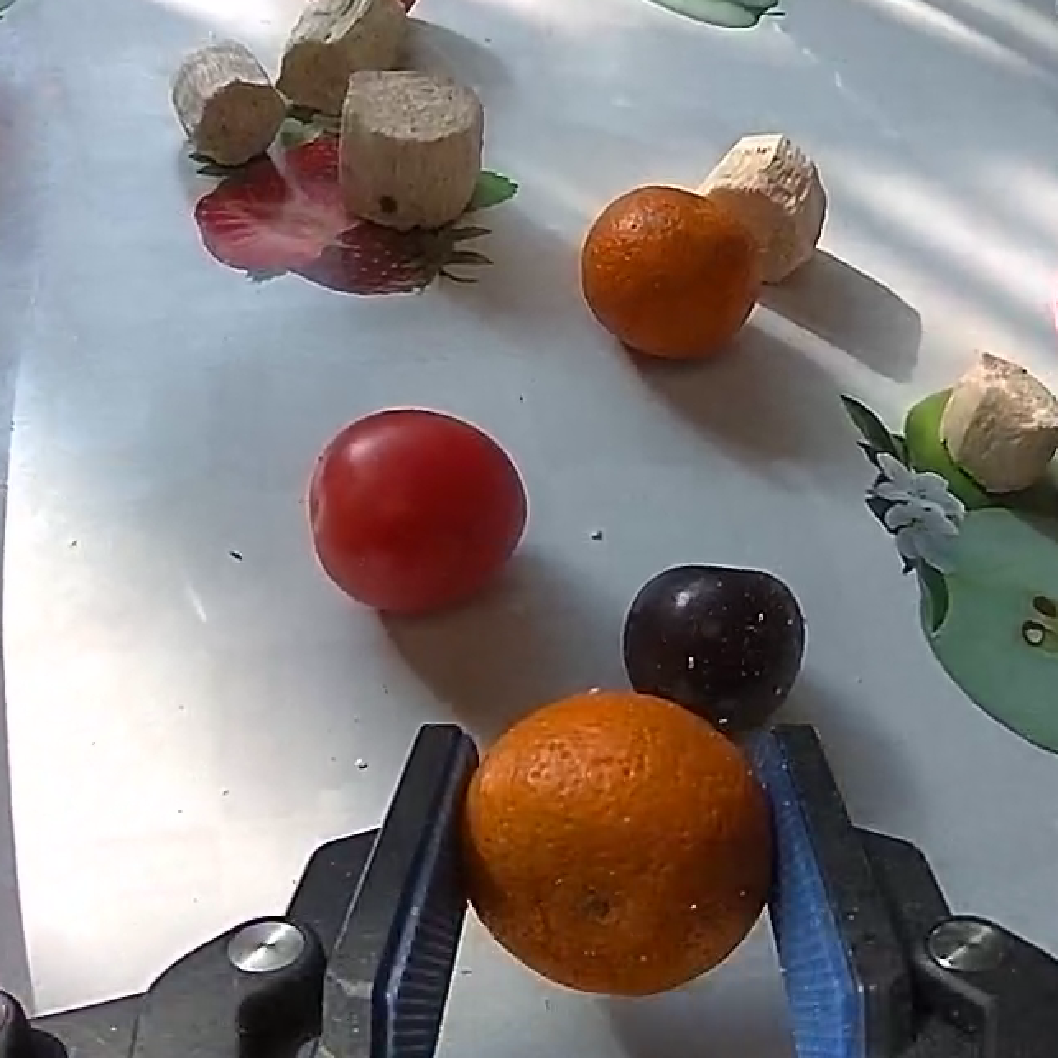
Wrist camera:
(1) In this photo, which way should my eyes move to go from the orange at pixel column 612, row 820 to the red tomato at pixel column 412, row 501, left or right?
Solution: left
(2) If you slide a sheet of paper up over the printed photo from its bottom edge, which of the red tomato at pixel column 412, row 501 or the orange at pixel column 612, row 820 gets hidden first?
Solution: the orange
